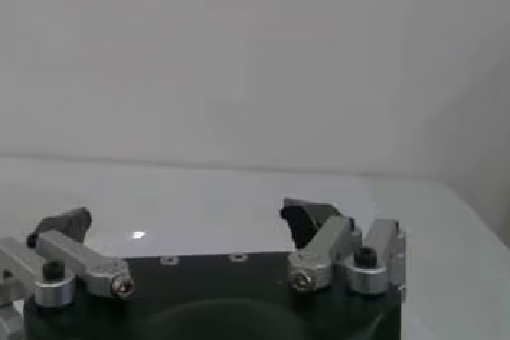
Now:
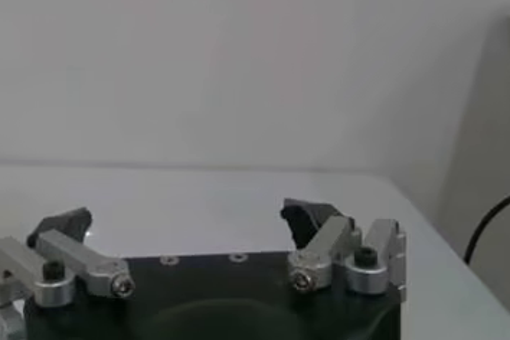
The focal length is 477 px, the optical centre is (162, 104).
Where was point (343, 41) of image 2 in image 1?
[403, 40]
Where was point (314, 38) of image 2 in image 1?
[372, 36]
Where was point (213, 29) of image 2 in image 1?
[265, 27]
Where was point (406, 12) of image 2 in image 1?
[474, 9]
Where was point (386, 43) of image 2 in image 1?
[451, 43]
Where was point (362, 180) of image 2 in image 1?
[420, 188]
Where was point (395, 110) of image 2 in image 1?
[458, 114]
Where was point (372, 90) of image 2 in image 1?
[433, 92]
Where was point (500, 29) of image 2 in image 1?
out of view
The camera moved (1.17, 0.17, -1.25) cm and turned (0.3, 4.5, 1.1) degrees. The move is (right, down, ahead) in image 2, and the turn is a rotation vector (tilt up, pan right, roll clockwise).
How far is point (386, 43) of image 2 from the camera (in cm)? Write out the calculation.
In image 1: (451, 43)
Lens distortion: small
Corrected for the turn = (451, 43) rotated by (-0.3, -4.5, -1.1) degrees = (401, 43)
Shift in x = 401 - 386 = 15 px
Pixels from centre = 401 - 162 = 239 px
Depth = (focal length * move right - pixels from centre * move ahead) / shift = (477 * 1.17 - 239 * (-1.25)) / 15 = (558.09 - (-298.75)) / 15 = 856.84 / 15 = 57.1 cm
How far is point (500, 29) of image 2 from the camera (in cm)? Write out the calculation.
In image 1: out of view, so can't triangulate
Depth by eye: about 54.6 cm
